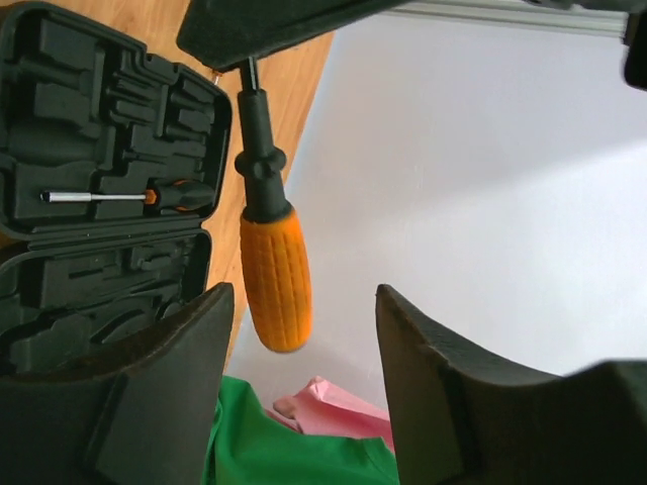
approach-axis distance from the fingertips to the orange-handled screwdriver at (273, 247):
0.3 in.
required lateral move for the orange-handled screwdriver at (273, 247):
Left.
